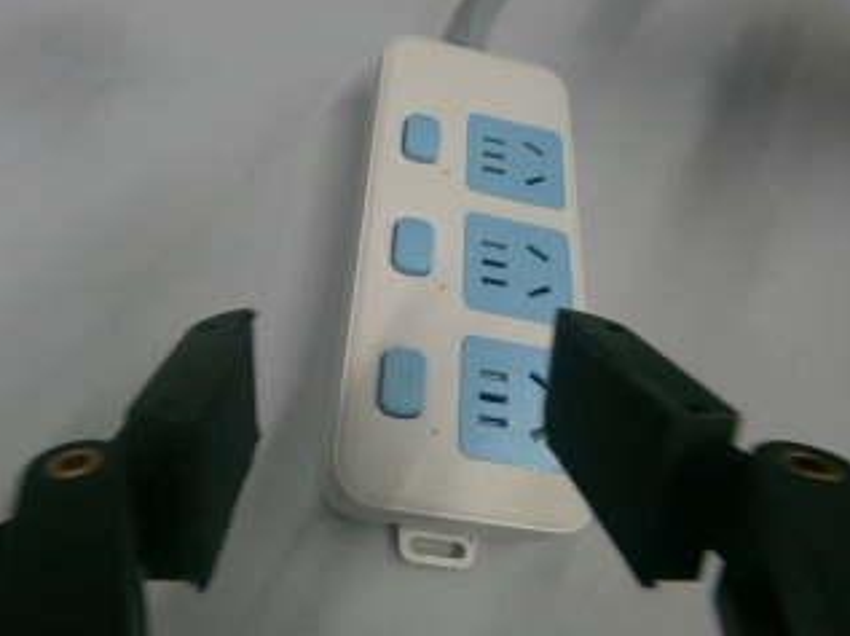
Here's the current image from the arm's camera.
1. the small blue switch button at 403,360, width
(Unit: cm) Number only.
1.2
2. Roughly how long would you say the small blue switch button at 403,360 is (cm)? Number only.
1.9
